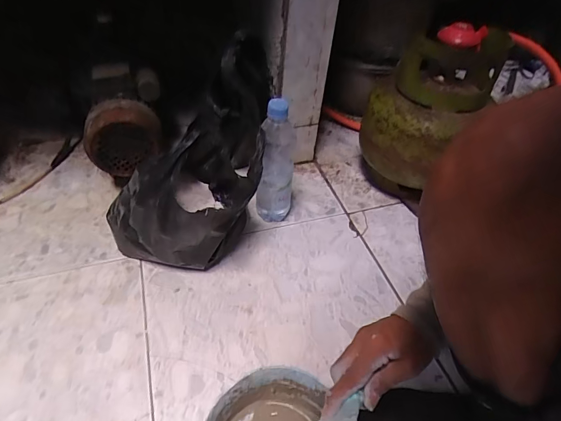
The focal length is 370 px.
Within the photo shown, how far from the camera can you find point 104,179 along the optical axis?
0.79m

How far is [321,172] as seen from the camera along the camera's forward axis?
0.84 metres

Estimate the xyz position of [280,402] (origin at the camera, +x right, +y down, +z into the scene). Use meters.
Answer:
(0.000, 0.253, 0.488)

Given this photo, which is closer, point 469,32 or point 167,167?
point 167,167

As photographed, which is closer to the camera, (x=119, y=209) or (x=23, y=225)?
(x=119, y=209)

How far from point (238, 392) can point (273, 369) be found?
49 mm

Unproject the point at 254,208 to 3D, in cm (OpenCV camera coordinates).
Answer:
(-5.2, -0.4, 73.1)

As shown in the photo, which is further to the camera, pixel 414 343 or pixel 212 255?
pixel 212 255

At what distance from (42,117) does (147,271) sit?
0.50 metres

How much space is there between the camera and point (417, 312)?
0.39 metres

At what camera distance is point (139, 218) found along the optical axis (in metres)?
0.55

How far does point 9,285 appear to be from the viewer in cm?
59.9

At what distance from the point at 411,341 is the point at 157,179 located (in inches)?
15.39

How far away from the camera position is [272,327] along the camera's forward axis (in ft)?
1.86

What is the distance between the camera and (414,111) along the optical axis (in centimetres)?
64.1

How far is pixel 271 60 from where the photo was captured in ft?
2.42

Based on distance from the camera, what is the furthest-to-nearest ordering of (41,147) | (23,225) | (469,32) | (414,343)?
(41,147)
(23,225)
(469,32)
(414,343)

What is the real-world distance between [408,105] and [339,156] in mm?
258

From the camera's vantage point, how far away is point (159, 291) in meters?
0.61

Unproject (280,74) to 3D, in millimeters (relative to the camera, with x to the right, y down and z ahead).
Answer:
(0, -272, 740)

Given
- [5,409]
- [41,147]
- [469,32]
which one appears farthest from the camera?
[41,147]

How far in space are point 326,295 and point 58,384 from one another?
15.89 inches

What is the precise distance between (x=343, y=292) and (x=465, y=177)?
18.40 inches
